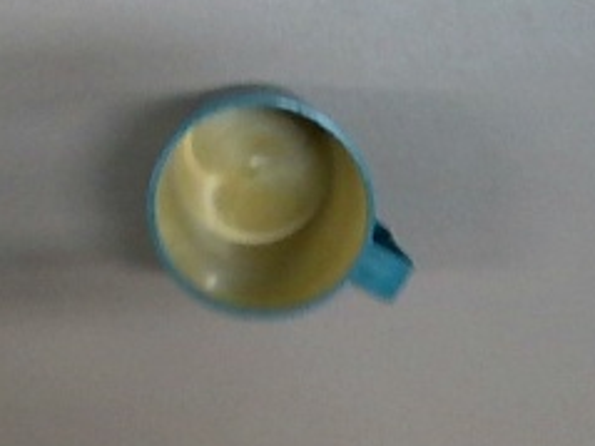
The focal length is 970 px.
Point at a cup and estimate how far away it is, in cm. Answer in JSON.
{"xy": [265, 225], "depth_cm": 45.0}
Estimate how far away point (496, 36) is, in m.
0.433
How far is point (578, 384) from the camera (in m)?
0.463
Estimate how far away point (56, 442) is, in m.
0.479
